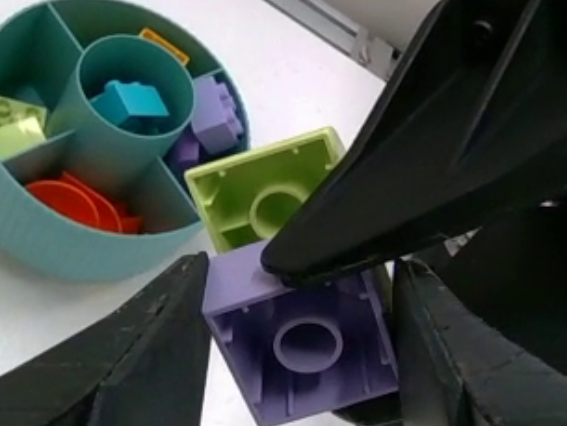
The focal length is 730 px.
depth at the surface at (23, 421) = 71 mm
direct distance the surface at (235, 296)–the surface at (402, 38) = 617 mm
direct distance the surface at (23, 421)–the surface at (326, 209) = 74 mm
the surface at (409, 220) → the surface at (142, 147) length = 268 mm
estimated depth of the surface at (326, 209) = 134 mm
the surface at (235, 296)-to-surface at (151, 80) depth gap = 273 mm
